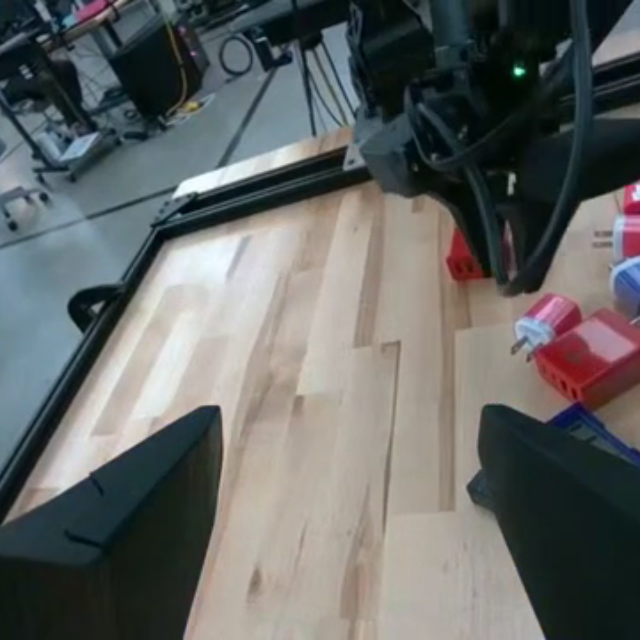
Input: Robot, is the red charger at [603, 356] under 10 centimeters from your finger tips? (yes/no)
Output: no
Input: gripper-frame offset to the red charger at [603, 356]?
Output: right: 17.2 centimeters, down: 8.1 centimeters, forward: 22.5 centimeters
